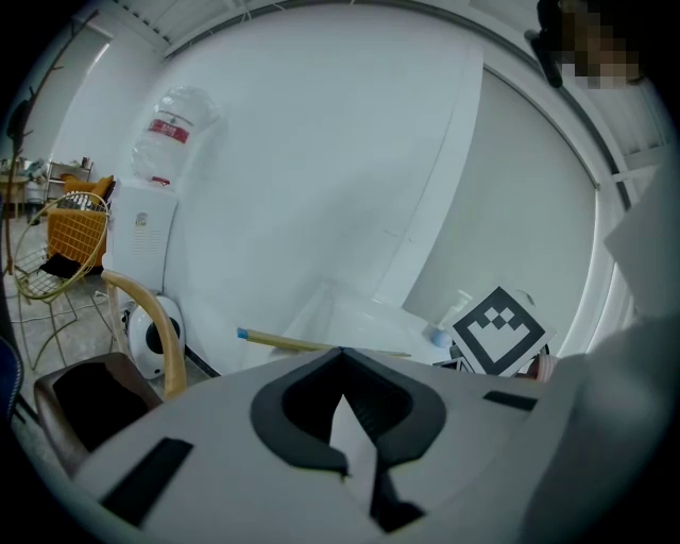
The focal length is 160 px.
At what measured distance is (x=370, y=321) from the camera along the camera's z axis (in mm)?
430

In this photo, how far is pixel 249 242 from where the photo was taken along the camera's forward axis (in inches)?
20.17

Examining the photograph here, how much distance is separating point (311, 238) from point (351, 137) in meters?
0.357

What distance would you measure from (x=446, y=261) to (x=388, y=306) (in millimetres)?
346

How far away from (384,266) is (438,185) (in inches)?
12.06

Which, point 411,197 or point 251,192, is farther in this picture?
point 251,192

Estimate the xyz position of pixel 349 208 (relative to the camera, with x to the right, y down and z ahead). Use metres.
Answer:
(0.025, -0.190, 0.458)

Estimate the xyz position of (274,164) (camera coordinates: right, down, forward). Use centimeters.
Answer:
(-22.6, -37.2, 46.7)

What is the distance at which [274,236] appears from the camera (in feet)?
1.632

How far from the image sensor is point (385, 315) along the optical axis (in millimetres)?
461

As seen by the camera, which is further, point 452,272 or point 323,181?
point 452,272

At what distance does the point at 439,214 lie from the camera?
1.392ft

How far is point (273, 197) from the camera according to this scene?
18.97 inches

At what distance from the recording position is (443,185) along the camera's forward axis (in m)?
0.410

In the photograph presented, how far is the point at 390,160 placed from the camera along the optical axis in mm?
423

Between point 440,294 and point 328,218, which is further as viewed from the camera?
point 440,294

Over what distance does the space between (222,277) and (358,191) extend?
1.927ft
